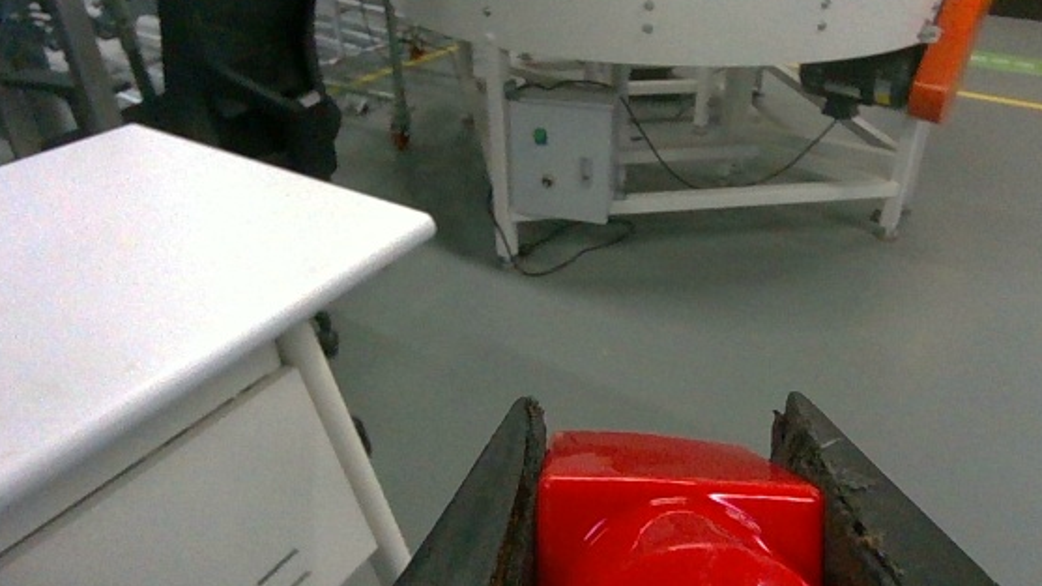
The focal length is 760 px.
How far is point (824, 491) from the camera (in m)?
0.085
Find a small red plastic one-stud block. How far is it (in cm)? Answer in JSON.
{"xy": [680, 549], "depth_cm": 6.8}
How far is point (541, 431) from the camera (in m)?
0.096
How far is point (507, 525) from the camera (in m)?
0.074
